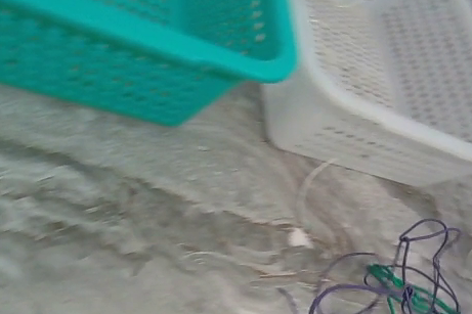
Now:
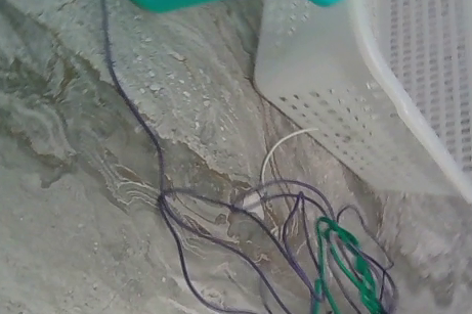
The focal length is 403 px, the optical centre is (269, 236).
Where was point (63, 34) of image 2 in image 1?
[120, 168]
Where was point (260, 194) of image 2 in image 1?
[303, 229]
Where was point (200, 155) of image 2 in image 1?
[241, 215]
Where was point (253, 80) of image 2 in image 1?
[270, 140]
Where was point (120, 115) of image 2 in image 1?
[172, 207]
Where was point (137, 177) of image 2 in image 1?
[197, 248]
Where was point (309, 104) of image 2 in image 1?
[319, 143]
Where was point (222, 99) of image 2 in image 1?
[248, 165]
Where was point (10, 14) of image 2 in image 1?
[86, 170]
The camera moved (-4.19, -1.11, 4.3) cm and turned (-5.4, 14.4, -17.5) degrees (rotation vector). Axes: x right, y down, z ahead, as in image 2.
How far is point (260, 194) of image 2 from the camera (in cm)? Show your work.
In image 1: (303, 229)
Lens distortion: small
Corrected for the turn = (303, 229) rotated by (5.4, -14.4, 17.5) degrees = (209, 186)
Parallax in x = 209 - 260 = -51 px
Pixels from centre = 209 - 269 = -60 px
Depth = (focal length × move right - pixels from centre × move ahead) / parallax = (403 × (-4.19) - (-60) × 4.3) / (-51) = (-1688.57 - (-258)) / (-51) = -1430.57 / (-51) = 28.1 cm
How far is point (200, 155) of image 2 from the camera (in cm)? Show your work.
In image 1: (241, 215)
Lens distortion: small
Corrected for the turn = (241, 215) rotated by (5.4, -14.4, 17.5) degrees = (150, 151)
Parallax in x = 150 - 200 = -50 px
Pixels from centre = 150 - 269 = -119 px
Depth = (focal length × move right - pixels from centre × move ahead) / parallax = (403 × (-4.19) - (-119) × 4.3) / (-50) = (-1688.57 - (-511.7)) / (-50) = -1176.87 / (-50) = 23.5 cm
